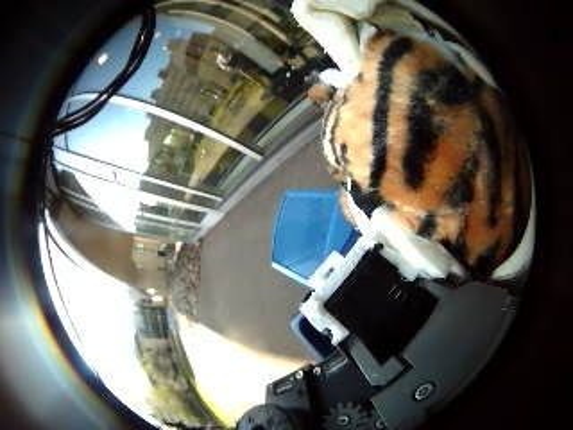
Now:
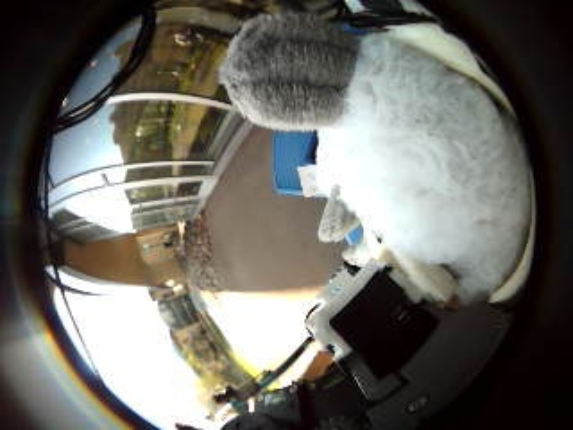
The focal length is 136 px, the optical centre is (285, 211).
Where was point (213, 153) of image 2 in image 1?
[225, 189]
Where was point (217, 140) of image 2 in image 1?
[231, 179]
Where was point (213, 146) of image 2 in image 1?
[227, 183]
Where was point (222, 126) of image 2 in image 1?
[239, 167]
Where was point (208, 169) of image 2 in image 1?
[215, 203]
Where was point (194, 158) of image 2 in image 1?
[206, 190]
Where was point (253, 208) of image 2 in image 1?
[248, 258]
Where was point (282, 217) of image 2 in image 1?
[275, 279]
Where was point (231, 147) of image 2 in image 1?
[243, 190]
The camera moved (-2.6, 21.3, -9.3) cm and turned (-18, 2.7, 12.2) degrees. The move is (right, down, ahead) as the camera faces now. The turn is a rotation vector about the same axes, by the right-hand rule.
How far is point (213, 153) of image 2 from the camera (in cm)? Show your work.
In image 1: (225, 189)
Lens distortion: too large to triangulate
Depth by eye ≈ 205.7 cm
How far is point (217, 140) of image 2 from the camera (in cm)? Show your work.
In image 1: (231, 179)
Lens distortion: too large to triangulate
Depth by eye ≈ 185.2 cm
